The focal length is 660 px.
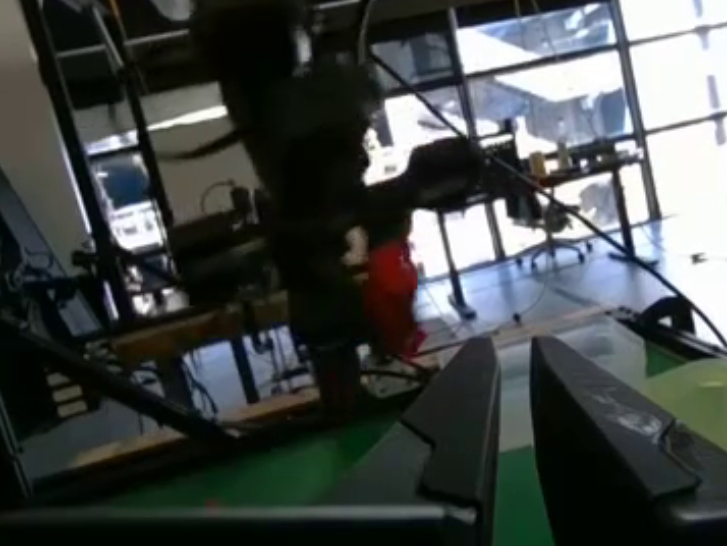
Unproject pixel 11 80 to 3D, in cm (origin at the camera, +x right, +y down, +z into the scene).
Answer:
(-172.6, -95.6, 353.7)

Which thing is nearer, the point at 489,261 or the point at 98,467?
the point at 98,467

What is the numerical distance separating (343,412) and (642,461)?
72.4cm

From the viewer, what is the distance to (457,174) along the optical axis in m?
0.39

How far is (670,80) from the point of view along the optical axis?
14.794ft

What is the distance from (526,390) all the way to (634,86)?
4576mm

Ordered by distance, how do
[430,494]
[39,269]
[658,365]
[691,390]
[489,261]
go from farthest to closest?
[489,261] > [39,269] > [658,365] > [691,390] > [430,494]

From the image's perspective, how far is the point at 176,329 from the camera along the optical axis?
6.189 feet

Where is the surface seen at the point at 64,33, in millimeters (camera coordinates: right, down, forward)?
(-956, -775, 2280)

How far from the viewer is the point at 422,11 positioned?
4.52 metres

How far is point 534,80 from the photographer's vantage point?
14.991ft

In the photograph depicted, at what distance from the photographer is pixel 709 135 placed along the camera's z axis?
14.832 ft

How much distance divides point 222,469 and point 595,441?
0.72 m

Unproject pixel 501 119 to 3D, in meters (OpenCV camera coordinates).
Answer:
(0.983, -1.090, 4.593)

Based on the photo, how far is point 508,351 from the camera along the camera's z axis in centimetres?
68.7

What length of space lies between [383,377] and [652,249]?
4.27 meters

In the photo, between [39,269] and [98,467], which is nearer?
[98,467]

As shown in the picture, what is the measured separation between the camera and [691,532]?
0.05m

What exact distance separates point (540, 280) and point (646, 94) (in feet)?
5.28

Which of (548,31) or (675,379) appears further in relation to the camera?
(548,31)

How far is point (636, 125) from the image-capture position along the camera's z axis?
4.56 m

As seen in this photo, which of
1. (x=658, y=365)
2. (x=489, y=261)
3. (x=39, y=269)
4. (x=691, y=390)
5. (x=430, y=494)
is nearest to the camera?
(x=430, y=494)

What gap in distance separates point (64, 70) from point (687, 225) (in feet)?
13.30
